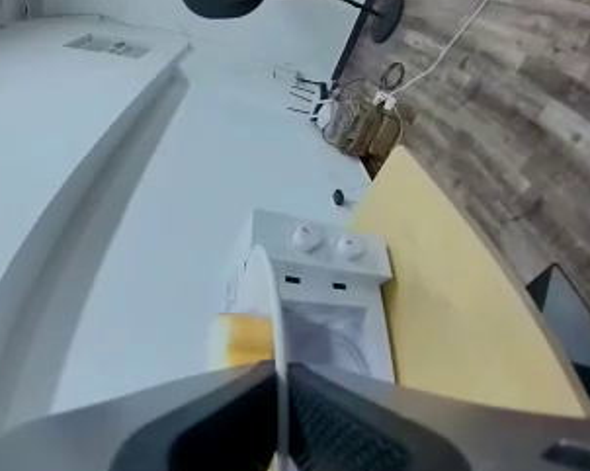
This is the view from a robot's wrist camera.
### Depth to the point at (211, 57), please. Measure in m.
2.30

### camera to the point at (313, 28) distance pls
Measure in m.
2.32

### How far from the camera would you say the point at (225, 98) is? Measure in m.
1.96

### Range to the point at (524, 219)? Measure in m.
0.96

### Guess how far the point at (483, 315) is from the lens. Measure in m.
0.33

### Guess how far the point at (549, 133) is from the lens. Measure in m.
0.88

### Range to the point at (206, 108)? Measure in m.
1.75

